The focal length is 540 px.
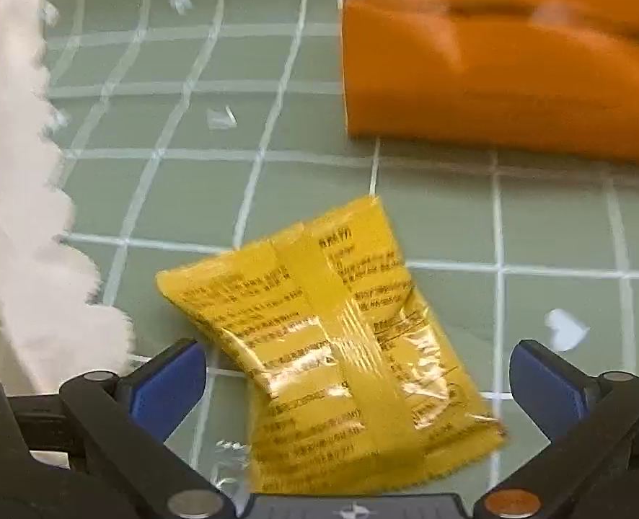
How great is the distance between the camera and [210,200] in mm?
224

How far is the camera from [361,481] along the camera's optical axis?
162mm

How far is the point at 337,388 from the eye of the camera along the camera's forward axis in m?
0.17

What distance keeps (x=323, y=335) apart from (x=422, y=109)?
0.09 m

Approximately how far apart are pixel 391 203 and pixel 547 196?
0.07 metres

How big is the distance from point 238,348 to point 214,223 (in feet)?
0.20

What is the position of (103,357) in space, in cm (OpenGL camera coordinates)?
(-7.9, -3.7, -18.4)

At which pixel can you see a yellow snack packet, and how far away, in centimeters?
[334, 352], 17.6 centimeters

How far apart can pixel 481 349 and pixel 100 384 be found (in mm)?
135

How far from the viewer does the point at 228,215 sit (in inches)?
8.67

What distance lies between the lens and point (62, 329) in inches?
7.49

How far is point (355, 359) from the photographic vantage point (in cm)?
17.4

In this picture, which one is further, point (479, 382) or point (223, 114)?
point (223, 114)

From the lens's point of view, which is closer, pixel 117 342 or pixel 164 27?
pixel 117 342

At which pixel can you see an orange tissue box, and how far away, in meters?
(521, 50), 0.170 meters

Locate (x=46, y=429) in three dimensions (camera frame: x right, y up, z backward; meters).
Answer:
(-0.046, -0.029, -0.080)

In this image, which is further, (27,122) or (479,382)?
(27,122)

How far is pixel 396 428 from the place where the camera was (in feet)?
0.54

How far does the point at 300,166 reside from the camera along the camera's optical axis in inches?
9.07
